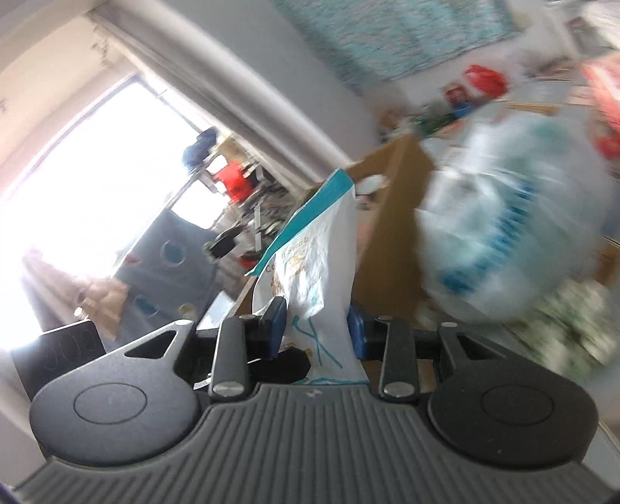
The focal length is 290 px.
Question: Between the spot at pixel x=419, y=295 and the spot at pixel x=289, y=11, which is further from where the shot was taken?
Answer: The spot at pixel x=289, y=11, by depth.

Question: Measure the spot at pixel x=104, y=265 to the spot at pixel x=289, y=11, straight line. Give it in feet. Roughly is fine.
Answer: Best guess: 8 ft.

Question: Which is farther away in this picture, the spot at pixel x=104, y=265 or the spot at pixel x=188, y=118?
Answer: Farther: the spot at pixel x=188, y=118

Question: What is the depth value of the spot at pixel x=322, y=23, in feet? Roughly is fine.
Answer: The camera is 5 ft from the spot at pixel x=322, y=23.

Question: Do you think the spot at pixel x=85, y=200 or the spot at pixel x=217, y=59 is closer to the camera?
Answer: The spot at pixel x=217, y=59 is in front.

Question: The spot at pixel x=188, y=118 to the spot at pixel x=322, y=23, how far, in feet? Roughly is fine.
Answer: It comes to 6 ft.

